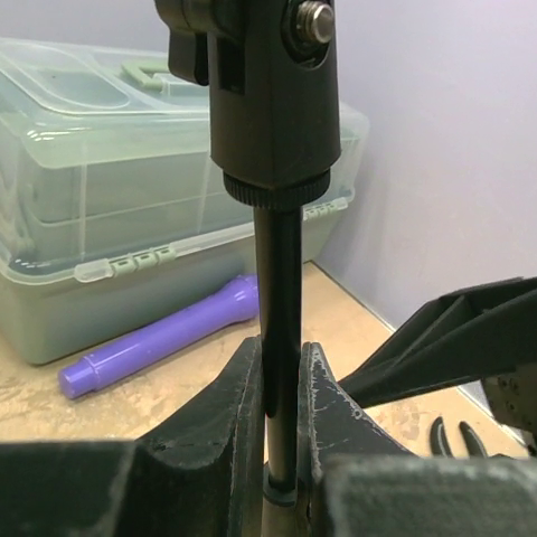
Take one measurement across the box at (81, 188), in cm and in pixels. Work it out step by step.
True size: about 26.4 cm
Endpoints: (24, 40), (134, 327)
Size in pixels = sqrt((134 - 24)^2 + (327 - 40)^2) = 307 px
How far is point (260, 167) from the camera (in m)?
0.088
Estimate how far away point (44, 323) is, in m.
0.372
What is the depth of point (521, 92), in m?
0.516
